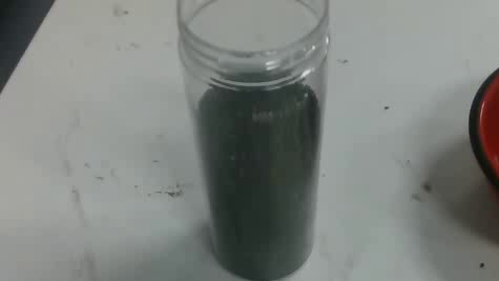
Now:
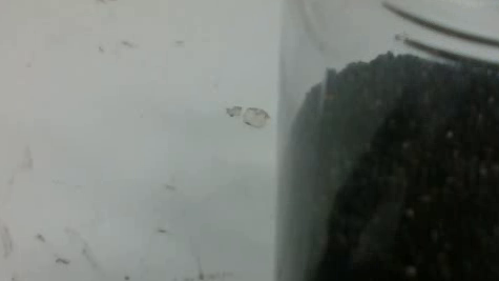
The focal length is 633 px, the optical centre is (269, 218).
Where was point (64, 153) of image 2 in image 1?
[97, 116]
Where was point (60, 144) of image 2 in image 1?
[95, 111]
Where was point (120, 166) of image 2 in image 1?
[131, 124]
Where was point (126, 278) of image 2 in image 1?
[135, 186]
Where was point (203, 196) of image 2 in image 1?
[180, 141]
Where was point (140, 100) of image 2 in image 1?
[142, 82]
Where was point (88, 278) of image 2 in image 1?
[114, 187]
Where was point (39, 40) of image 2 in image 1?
[78, 43]
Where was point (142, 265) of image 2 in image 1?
[144, 180]
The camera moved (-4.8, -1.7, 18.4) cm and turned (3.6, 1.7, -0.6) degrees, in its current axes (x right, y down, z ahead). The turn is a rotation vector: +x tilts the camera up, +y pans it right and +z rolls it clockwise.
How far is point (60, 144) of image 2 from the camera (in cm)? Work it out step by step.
Same point in image 1: (95, 111)
Lens distortion: small
With the camera's turn undone = (95, 111) rotated by (-3.6, -1.7, 0.6) degrees = (77, 149)
Disparity in x = 77 - 60 = 17 px
Pixels from centre = 77 - 269 = -192 px
Depth = (focal length × move right - pixels from centre × move ahead) / disparity = (633 × (-4.8) - (-192) × 18.4) / 17 = (-3038.4 - (-3532.8)) / 17 = 494.4 / 17 = 29.1 cm
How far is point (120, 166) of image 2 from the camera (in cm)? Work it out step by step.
Same point in image 1: (131, 124)
Lens distortion: small
With the camera's turn undone = (131, 124) rotated by (-3.6, -1.7, 0.6) degrees = (113, 162)
Disparity in x = 113 - 120 = -7 px, too small to triangulate
Depth ≈ 27.4 cm
